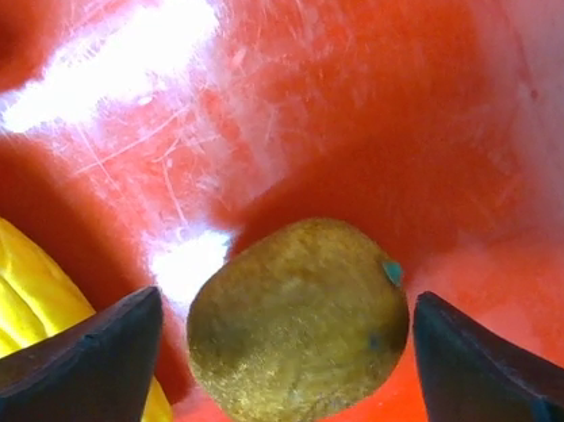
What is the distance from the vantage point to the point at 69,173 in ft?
0.573

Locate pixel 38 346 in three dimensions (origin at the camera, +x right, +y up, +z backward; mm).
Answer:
(-46, -26, -101)

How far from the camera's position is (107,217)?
17.8cm

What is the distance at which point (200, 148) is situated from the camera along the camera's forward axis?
0.165 m

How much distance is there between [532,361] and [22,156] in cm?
15.9

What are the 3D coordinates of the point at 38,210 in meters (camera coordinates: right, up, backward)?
(-0.082, 0.000, -0.181)

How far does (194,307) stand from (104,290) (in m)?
0.057

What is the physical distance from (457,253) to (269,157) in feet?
0.217

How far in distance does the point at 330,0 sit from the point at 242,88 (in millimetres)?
34

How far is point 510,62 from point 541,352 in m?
0.097

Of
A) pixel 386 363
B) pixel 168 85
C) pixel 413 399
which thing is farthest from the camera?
pixel 413 399

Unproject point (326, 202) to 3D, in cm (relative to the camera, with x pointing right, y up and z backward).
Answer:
(1.4, 0.3, -16.5)

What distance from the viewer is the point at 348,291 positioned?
0.434ft

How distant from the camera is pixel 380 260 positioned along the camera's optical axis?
14.3 centimetres

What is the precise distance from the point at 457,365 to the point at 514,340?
0.084 meters

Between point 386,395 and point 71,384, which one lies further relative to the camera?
point 386,395

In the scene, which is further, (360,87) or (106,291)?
(106,291)

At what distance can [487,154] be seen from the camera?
153 mm

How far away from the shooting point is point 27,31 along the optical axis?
160 mm

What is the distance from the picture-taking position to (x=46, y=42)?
16.0 centimetres

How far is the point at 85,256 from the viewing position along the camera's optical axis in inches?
7.29

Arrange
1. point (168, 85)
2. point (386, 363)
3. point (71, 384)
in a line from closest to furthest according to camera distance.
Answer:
point (71, 384)
point (386, 363)
point (168, 85)
